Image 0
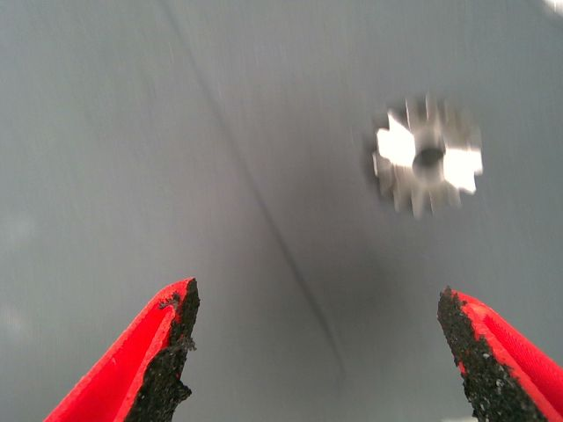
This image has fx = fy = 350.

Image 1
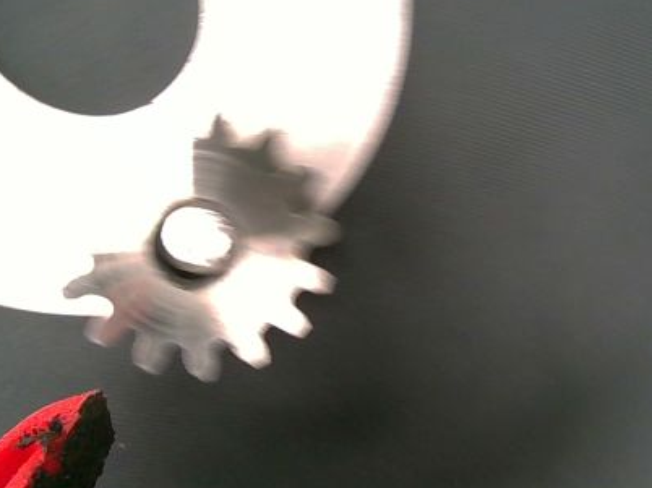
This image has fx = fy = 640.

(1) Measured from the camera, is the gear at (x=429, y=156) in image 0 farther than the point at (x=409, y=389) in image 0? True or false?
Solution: False
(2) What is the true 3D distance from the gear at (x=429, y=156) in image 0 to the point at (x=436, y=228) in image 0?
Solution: 43 mm
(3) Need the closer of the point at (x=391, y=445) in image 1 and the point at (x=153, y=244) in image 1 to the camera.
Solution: The point at (x=153, y=244) in image 1
